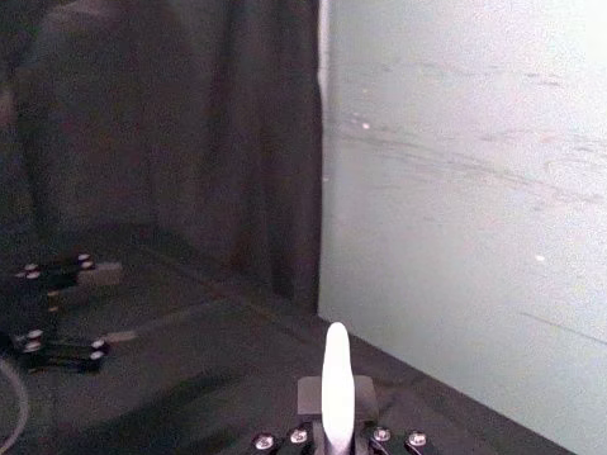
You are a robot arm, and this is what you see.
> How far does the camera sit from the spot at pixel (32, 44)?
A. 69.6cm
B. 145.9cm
A
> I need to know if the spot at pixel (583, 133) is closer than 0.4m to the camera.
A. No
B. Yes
A
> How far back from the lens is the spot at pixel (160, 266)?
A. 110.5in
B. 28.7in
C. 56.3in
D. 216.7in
B
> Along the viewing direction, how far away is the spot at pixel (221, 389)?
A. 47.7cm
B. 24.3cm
A
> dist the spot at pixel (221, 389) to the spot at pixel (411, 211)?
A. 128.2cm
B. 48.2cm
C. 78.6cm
B
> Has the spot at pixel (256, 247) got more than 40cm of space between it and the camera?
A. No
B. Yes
B
